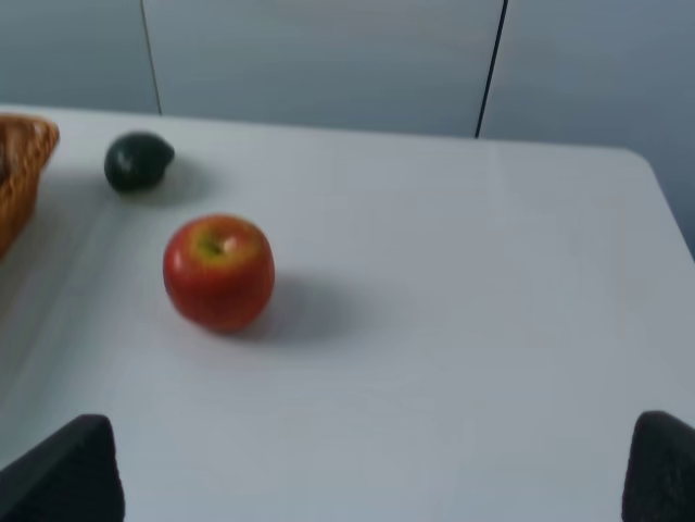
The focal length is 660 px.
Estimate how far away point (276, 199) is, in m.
0.600
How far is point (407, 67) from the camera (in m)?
0.832
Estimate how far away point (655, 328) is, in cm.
52.0
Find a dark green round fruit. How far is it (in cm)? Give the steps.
Position in the image: (137, 162)
Opposite edges: (139, 132), (139, 190)
Span in pixels = 190 - 132 = 58 px
Actual span ≈ 5.4 cm
Distance = focal length * actual span / span in pixels = 660 * 5.4 / 58 = 61.4 cm
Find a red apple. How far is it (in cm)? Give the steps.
Position in the image: (218, 271)
Opposite edges: (218, 214), (218, 332)
Span in pixels = 332 - 214 = 118 px
Actual span ≈ 8.4 cm
Distance = focal length * actual span / span in pixels = 660 * 8.4 / 118 = 47.0 cm
